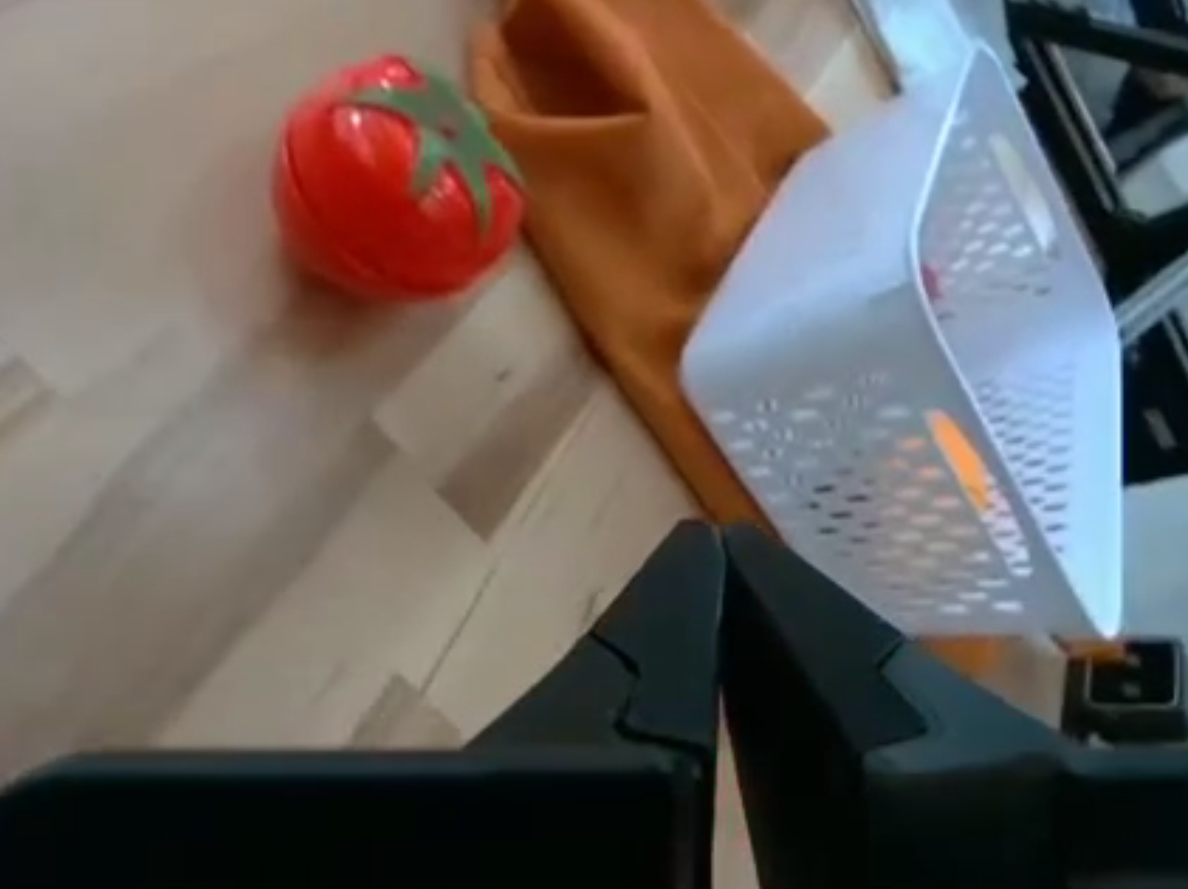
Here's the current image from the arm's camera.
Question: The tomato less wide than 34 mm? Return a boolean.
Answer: false

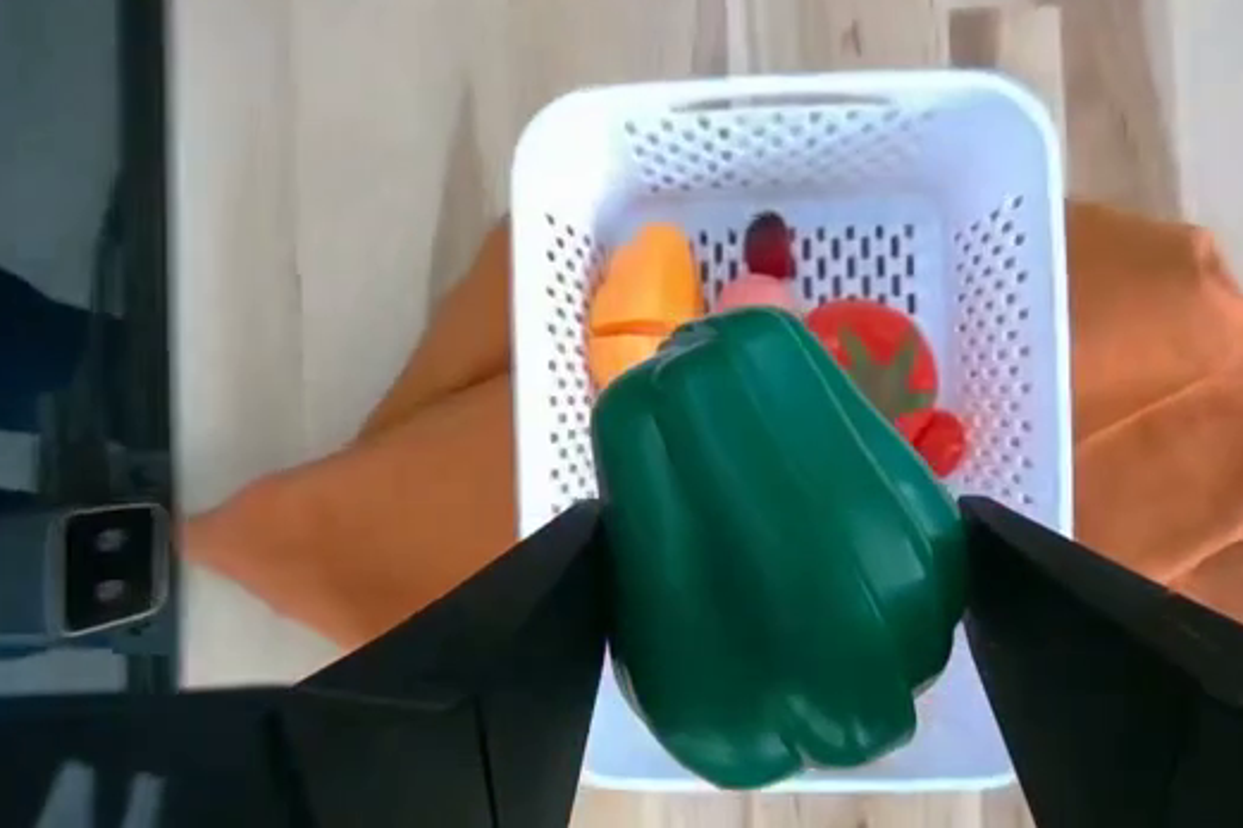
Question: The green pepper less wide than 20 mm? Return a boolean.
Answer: false

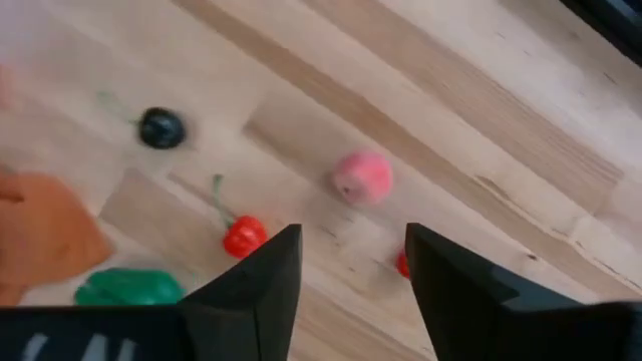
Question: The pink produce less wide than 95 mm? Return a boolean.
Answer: true

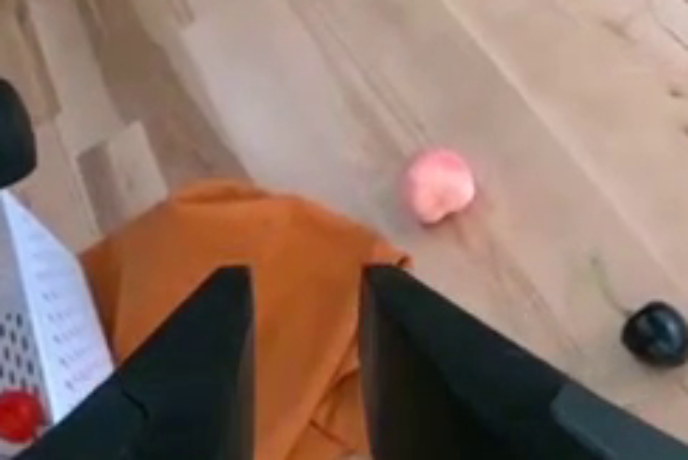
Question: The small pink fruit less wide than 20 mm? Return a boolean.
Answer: false

